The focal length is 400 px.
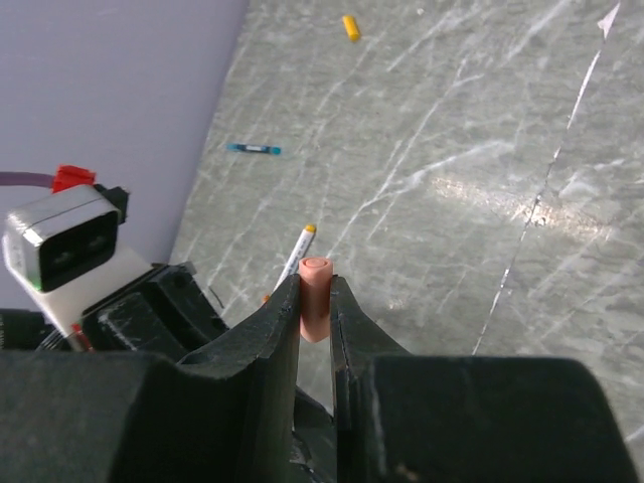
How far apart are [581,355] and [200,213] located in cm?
52.7

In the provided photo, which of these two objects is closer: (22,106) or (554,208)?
(554,208)

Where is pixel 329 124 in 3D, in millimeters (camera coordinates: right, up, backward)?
(0, 138, -473)

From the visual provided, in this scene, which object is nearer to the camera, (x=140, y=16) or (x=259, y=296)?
(x=259, y=296)

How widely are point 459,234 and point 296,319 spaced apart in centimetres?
26.6

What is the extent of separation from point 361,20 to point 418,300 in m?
0.33

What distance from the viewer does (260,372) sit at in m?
0.07

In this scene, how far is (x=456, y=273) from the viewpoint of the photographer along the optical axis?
352 mm

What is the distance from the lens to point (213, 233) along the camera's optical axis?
592 mm

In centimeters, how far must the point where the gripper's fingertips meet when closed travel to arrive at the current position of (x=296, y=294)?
2.3

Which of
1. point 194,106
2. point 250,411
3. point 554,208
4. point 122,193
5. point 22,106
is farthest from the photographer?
point 194,106

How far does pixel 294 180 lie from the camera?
1.634 feet

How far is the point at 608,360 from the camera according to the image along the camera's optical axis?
27.5cm

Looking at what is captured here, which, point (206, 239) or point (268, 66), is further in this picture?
point (206, 239)

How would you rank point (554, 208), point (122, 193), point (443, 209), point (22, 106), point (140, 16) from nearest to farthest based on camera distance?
point (122, 193) < point (554, 208) < point (443, 209) < point (22, 106) < point (140, 16)

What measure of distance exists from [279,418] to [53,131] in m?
0.59

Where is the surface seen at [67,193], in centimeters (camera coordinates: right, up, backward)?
(-12.9, 2.3, -19.4)

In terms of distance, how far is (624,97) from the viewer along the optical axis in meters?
0.29

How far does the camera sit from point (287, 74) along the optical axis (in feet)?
1.75

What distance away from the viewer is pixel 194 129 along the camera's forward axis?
655mm

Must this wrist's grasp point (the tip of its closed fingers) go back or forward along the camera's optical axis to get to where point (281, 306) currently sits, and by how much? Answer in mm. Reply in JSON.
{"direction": "back", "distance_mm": 37}

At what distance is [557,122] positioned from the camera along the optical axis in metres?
0.32

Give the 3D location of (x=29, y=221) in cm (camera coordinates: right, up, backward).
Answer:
(-13.5, 0.8, -17.6)

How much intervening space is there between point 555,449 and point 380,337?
0.197 ft

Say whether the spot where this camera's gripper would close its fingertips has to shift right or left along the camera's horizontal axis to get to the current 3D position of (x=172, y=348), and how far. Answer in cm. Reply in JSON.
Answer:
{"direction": "left", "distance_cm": 7.6}

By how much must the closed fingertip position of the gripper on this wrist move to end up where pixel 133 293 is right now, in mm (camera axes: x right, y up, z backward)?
(-98, -10, -59)

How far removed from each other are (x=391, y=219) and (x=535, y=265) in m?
0.14
